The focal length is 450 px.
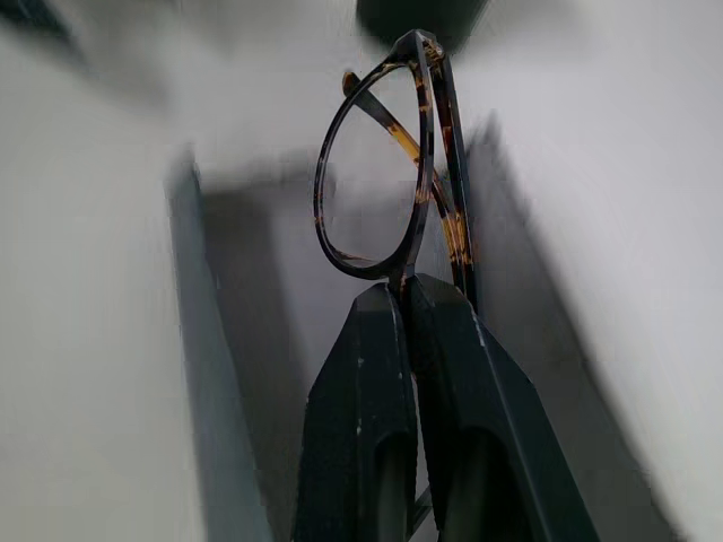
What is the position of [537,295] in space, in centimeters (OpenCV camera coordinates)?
(6.7, 0.9, 16.5)

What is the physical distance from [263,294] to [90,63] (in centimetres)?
12.8

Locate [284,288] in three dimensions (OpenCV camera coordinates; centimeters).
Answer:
(-2.5, 0.6, 15.8)

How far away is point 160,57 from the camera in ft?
0.643

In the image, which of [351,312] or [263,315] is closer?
[351,312]

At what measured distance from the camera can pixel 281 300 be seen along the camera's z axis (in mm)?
156

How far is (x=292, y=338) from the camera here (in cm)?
15.1

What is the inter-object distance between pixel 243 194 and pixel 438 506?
13.3 centimetres

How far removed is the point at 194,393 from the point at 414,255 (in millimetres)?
82

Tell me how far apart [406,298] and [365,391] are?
0.100 feet

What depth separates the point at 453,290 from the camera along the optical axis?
0.083 meters

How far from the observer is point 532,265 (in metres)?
0.170

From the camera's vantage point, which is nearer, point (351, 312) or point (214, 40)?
point (351, 312)

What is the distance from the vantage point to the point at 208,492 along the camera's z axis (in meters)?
0.123

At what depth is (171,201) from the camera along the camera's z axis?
16.3 cm

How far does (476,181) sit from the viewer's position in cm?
18.3

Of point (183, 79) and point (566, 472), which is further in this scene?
point (183, 79)
